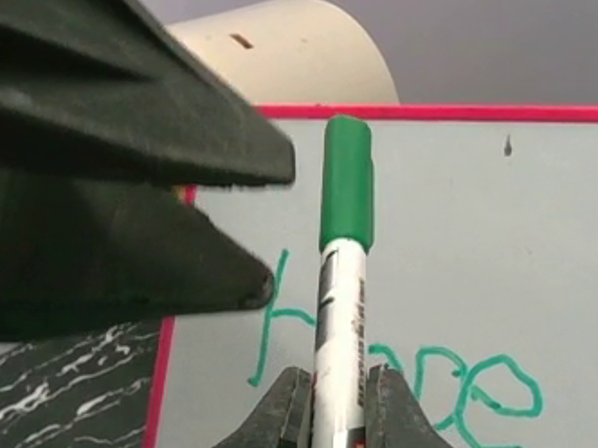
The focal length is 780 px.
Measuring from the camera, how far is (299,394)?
0.418ft

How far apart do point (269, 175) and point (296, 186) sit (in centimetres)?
16.0

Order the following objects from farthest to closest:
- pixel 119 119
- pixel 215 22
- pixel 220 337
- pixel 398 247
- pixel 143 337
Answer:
1. pixel 143 337
2. pixel 215 22
3. pixel 220 337
4. pixel 398 247
5. pixel 119 119

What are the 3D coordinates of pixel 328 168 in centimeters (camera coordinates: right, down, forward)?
(0.7, -1.2, 17.8)

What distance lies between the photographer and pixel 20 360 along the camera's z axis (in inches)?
28.06

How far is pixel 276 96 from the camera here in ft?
1.891

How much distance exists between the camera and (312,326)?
30.7 cm

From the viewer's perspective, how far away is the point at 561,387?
0.255 m

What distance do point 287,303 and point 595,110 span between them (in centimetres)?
13.8

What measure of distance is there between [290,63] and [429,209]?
0.327 metres

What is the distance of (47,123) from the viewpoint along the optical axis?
0.152 meters

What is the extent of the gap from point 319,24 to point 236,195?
33.2 centimetres

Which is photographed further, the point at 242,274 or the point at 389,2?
the point at 389,2

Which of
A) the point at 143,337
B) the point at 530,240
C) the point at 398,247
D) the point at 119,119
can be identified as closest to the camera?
the point at 119,119

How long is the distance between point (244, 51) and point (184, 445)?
0.339 m

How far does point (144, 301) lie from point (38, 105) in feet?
0.233

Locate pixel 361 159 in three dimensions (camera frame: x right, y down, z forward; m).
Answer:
(0.014, -0.014, 0.179)

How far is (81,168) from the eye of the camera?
160mm

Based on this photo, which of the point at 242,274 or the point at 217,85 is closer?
the point at 217,85

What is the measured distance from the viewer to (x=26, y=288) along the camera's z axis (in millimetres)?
207

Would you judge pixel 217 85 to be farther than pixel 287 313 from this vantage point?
No

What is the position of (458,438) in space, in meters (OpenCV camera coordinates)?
(0.057, 0.076, 0.268)

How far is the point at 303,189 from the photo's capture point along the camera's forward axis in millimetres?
322
